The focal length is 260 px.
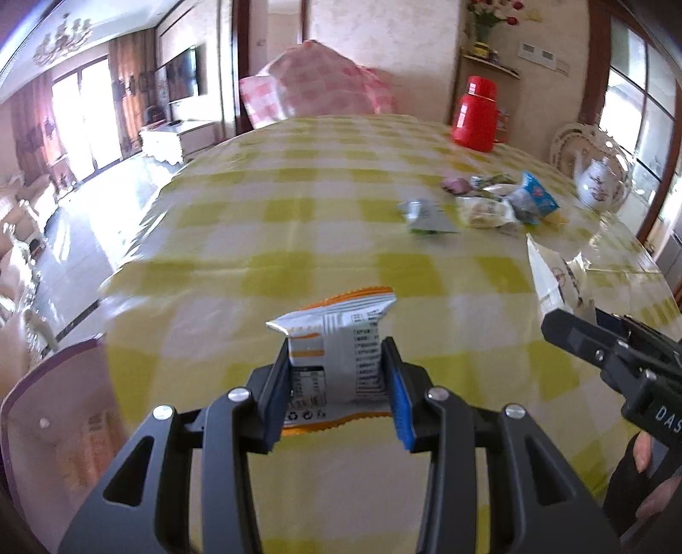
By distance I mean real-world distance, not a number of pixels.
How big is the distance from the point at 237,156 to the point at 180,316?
0.393 metres

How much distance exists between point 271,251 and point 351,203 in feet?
0.429

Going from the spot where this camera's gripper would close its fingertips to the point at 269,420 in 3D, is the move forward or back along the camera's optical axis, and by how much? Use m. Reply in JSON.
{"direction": "back", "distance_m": 0.060}

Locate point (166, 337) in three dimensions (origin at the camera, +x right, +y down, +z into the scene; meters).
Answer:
(-0.133, 0.043, 0.165)

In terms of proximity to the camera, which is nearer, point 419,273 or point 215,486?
point 215,486

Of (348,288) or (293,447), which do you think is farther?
(348,288)

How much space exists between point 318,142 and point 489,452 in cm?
59.4

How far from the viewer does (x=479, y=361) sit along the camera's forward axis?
0.554ft

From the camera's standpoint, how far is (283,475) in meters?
0.112

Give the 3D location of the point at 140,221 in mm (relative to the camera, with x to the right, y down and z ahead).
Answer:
(-279, -82, 283)

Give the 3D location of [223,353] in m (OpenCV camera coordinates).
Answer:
(-0.080, 0.050, 0.163)

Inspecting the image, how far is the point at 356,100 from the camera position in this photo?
1.070m

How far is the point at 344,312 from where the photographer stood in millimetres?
111

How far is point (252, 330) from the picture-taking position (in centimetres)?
17.9

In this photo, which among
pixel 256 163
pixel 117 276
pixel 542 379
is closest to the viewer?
pixel 542 379

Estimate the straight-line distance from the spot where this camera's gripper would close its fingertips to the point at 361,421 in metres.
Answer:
0.050

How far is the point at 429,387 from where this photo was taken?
84 millimetres

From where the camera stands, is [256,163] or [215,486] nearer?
[215,486]

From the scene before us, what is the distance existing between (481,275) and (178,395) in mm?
278

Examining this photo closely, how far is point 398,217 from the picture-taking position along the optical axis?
0.990 ft

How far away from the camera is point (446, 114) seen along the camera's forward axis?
3.560 ft

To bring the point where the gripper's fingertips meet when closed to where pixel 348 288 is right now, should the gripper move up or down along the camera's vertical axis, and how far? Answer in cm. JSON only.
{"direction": "up", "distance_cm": 2.9}

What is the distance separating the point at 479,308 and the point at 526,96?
159.0 cm

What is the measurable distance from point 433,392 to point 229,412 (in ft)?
0.214

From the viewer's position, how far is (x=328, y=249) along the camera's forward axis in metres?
0.249

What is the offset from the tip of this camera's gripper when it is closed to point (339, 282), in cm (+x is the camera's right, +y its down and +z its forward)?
(0.0, -3.3, 8.8)

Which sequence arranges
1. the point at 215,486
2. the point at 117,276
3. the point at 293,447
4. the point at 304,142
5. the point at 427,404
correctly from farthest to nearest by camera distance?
the point at 304,142 → the point at 117,276 → the point at 293,447 → the point at 427,404 → the point at 215,486
